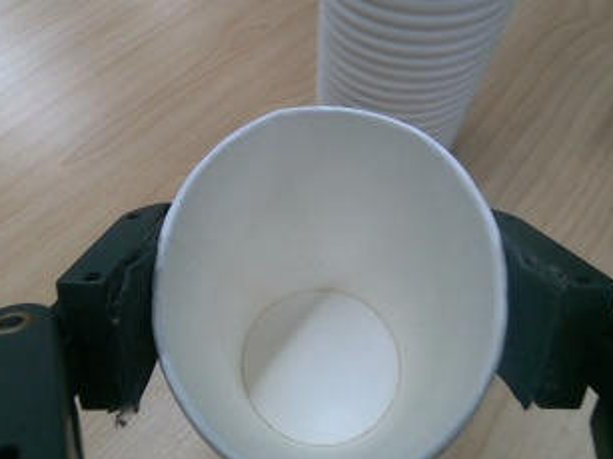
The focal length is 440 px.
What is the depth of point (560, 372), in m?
0.08
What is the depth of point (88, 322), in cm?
7.2
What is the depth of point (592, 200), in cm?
20.6
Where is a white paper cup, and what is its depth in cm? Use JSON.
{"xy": [332, 294], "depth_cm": 15.2}
